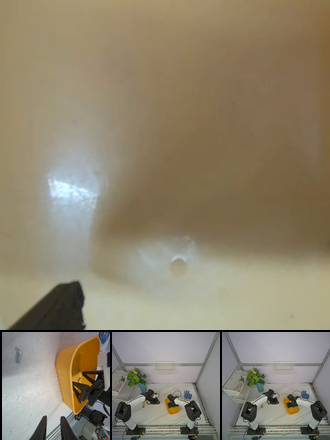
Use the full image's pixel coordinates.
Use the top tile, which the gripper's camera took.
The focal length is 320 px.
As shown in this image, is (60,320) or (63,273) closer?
(60,320)

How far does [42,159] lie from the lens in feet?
0.37

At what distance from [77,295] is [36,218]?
2.9 cm

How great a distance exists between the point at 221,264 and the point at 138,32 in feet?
0.26

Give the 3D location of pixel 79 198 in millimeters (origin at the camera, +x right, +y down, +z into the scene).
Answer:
(-27, 9, 116)

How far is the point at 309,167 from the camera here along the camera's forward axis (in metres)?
0.10

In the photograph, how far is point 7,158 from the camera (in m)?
0.11

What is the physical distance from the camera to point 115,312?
0.13m

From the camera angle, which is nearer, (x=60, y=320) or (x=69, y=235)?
(x=60, y=320)

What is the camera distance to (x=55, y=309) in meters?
0.09

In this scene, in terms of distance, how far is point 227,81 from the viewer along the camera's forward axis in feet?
0.32

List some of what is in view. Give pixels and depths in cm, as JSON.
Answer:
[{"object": "shallow yellow-orange plastic tub", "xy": [214, 7], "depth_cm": 8.9}]

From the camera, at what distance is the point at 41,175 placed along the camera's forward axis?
0.375 feet

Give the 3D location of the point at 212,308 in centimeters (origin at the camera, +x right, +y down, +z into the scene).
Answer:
(1.9, 4.8, 12.6)

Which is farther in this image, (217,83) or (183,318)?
(183,318)

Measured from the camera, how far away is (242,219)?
11.3 centimetres

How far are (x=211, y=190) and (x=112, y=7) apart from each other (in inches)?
2.43

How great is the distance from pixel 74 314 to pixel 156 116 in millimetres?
58
